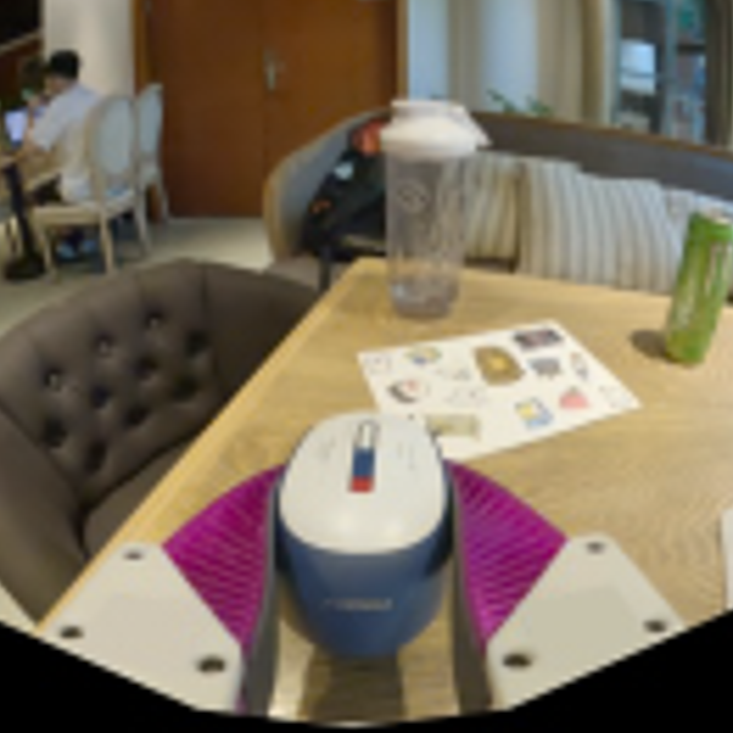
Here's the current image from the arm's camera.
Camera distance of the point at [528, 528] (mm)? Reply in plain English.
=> The point at [528, 528] is at a depth of 117mm.
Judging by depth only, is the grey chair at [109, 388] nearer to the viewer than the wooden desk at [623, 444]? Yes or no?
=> No
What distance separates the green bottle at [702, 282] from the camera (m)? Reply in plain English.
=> From where the picture was taken, the green bottle at [702, 282] is about 0.376m away.
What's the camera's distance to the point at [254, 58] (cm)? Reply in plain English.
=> Along the camera's viewing axis, the point at [254, 58] is 263.1cm out.
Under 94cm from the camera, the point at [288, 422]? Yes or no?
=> Yes
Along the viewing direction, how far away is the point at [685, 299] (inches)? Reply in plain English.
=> The point at [685, 299] appears at a camera distance of 15.6in.
